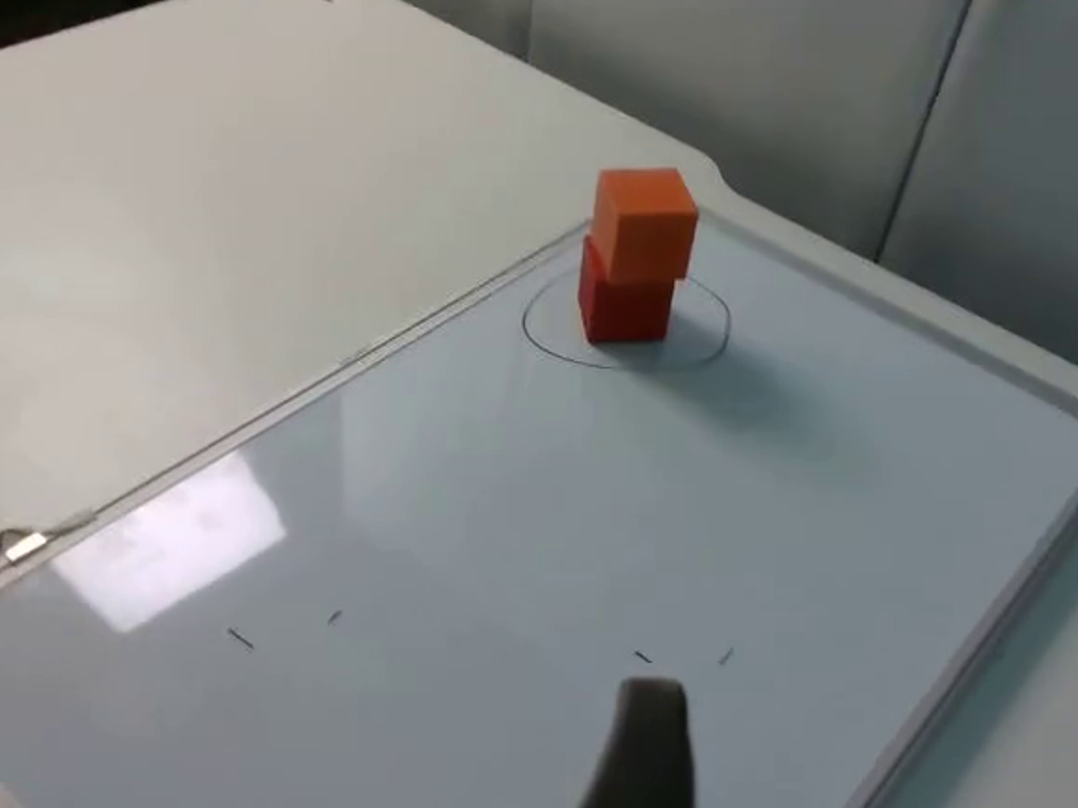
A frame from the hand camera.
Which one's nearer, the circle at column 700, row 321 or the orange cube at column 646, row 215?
The orange cube is nearer.
